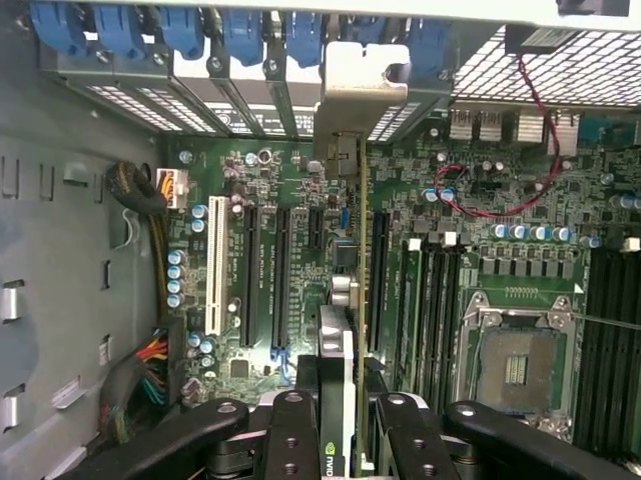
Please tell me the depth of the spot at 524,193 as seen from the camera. Around 25.2 cm.
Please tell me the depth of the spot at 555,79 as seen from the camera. Around 17.6 cm.
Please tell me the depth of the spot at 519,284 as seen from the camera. Around 25.6 cm.
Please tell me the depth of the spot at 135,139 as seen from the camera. Around 21.9 cm.
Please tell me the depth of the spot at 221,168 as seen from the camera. Around 25.1 cm.
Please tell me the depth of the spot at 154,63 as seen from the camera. Around 13.9 cm.
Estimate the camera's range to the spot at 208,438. Close to 8.8 cm.
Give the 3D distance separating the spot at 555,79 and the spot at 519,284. Best guess: 13.1 cm.
